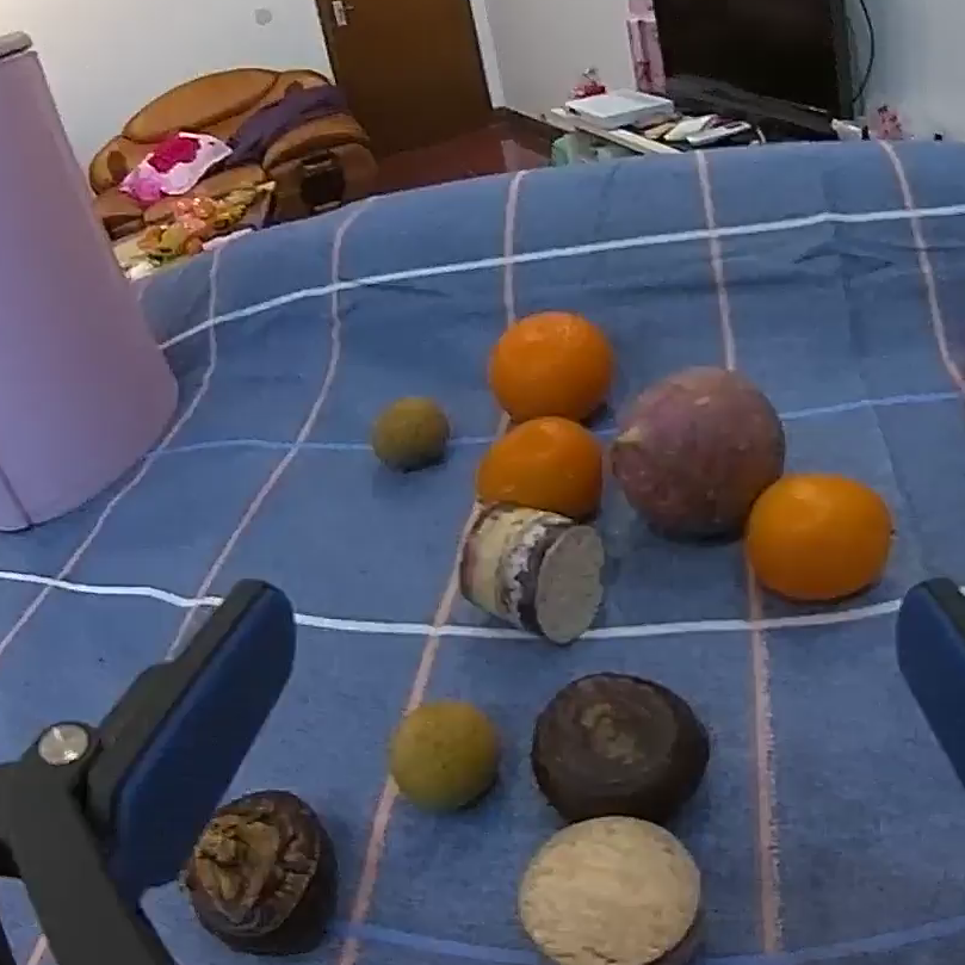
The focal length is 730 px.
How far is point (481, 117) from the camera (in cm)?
427.3
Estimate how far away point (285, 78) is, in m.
3.357
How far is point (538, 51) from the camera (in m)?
3.400
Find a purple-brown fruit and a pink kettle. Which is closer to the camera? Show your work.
Purple-brown fruit: at (703, 443), depth: about 19.3 cm
Pink kettle: at (19, 334), depth: about 24.9 cm
Depths: 19.3 < 24.9
Closer to the camera: purple-brown fruit
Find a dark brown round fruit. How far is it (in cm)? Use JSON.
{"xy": [616, 743], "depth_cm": 14.0}
